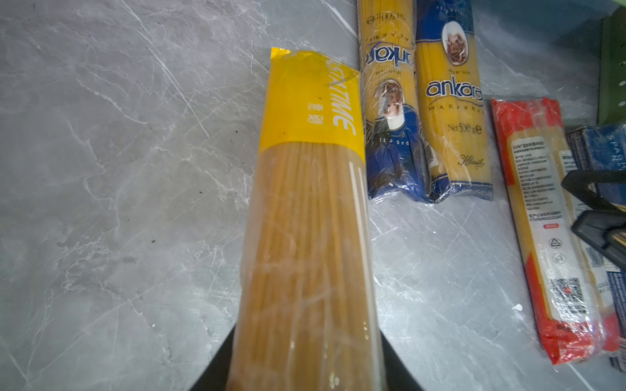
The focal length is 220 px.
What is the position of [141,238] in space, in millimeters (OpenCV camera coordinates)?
(-165, 45, 222)

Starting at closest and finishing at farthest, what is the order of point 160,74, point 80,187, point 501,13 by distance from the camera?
1. point 80,187
2. point 160,74
3. point 501,13

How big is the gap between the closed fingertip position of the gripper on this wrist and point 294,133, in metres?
0.082

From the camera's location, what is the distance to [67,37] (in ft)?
0.791

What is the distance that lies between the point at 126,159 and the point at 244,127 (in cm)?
12.6

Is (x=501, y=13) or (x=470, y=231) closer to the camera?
(x=470, y=231)

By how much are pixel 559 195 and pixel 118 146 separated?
1.599 ft

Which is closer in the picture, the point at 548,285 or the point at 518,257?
the point at 548,285

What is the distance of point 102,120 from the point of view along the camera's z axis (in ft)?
0.765

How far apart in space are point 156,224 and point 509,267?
1.320ft

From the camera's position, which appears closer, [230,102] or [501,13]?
[230,102]

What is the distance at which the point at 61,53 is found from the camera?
238 millimetres

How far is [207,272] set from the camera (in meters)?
0.225

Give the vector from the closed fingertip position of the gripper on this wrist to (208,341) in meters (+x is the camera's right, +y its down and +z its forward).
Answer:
(-0.094, 0.088, 0.122)

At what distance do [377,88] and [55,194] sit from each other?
347 mm

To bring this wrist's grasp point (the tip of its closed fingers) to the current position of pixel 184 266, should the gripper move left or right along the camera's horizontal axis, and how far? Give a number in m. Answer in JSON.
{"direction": "left", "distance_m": 0.122}

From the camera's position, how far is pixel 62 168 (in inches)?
8.77

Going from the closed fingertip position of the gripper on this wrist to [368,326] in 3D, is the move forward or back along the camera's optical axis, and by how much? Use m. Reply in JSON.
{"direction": "back", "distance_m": 0.030}

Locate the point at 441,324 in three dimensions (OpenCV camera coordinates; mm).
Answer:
(152, 138, 244)

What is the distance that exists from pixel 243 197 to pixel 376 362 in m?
0.203

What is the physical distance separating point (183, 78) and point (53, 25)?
14.9 cm

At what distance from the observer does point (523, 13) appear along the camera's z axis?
31.9cm

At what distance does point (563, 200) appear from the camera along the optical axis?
247mm

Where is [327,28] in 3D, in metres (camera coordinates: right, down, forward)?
(0.028, -0.194, 0.278)

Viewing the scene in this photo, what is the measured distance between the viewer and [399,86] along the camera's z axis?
241 mm

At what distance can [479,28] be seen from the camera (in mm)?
306

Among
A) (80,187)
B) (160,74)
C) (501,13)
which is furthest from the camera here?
(501,13)
